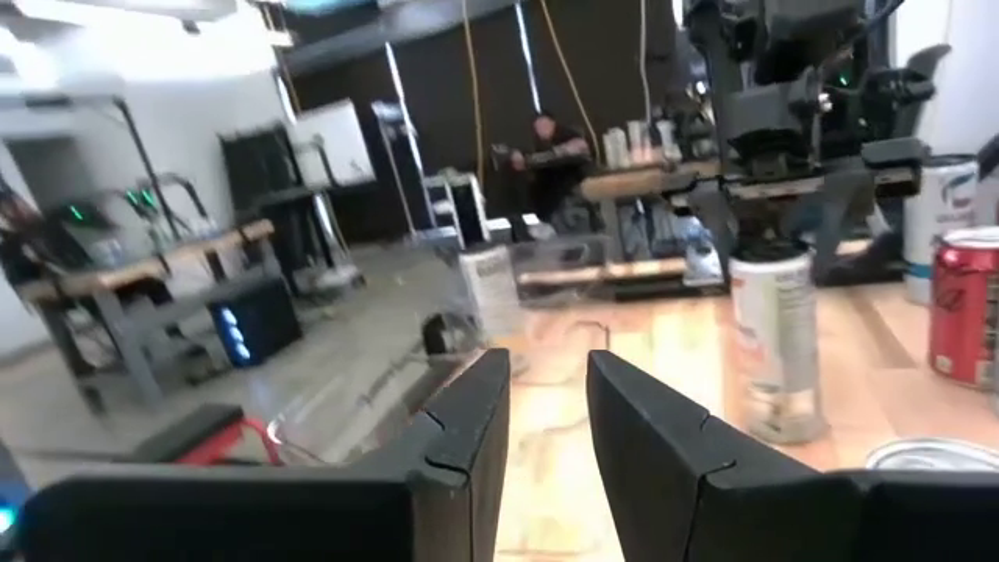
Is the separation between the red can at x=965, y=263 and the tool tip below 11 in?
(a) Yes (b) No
b
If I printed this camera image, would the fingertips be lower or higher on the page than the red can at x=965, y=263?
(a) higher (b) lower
b
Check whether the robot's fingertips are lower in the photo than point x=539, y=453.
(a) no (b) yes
a
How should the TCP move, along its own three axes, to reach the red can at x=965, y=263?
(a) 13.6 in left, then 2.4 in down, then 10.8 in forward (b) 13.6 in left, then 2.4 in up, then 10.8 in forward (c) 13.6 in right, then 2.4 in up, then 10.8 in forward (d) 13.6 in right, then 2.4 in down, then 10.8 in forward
d
